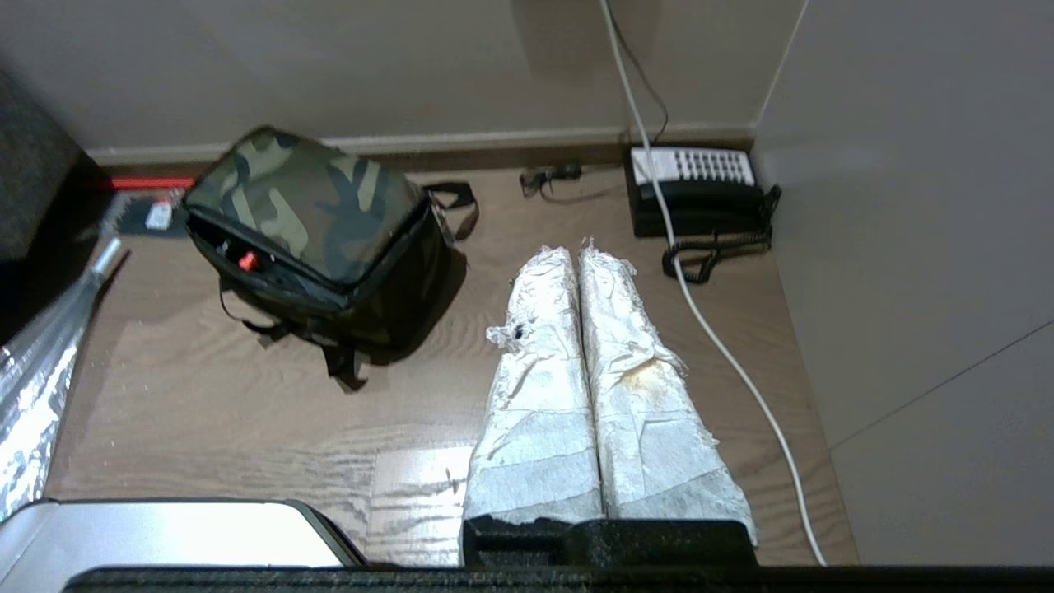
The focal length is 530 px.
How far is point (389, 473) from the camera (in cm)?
70.5
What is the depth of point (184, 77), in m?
0.796
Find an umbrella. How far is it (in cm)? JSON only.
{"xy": [38, 355], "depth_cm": 78.7}
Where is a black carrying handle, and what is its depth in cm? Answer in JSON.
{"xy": [459, 188], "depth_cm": 91.5}
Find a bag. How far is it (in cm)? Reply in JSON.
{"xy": [324, 237], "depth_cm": 68.5}
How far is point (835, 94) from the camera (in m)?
0.643
